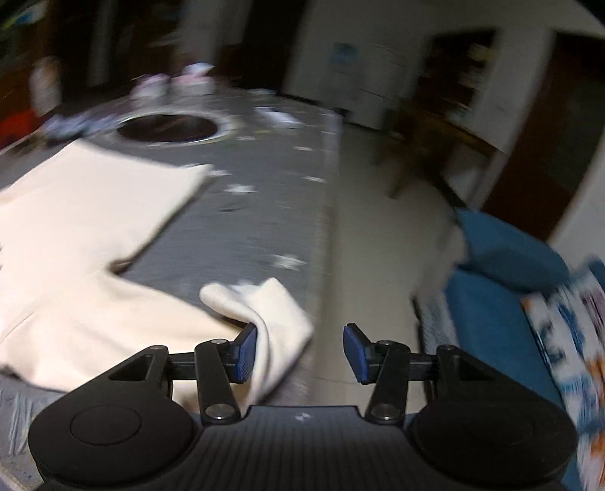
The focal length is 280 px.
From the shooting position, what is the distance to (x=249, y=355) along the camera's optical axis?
0.357 feet

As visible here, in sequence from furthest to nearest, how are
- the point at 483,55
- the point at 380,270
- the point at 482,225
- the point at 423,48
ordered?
the point at 423,48, the point at 483,55, the point at 380,270, the point at 482,225

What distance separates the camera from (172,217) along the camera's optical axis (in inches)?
10.43

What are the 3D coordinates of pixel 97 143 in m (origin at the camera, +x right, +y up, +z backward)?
(-0.359, 0.206, -0.362)

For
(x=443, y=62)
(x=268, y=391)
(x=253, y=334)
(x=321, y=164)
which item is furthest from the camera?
(x=443, y=62)

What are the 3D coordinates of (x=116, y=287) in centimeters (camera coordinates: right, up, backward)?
(-13.0, -1.8, -16.5)

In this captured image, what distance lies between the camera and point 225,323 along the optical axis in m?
0.166

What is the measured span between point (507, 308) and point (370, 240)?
0.942 m

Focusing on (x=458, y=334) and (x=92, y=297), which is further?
(x=458, y=334)

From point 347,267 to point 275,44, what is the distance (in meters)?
4.320

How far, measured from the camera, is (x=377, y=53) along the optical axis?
3297 millimetres

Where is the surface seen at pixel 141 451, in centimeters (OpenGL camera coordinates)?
(-3.1, -3.6, -3.8)

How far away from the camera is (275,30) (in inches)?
136.24

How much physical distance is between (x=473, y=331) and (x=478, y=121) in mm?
2371

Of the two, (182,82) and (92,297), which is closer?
(92,297)

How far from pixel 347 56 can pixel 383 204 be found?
3.351m

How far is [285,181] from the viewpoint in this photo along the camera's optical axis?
387 millimetres

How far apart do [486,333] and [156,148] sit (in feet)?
3.148

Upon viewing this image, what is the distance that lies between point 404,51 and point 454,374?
5.176 m

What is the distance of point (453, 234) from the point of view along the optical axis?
39.73 inches

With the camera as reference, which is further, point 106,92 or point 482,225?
point 106,92

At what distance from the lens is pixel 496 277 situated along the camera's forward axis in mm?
890

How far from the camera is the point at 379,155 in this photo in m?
2.731
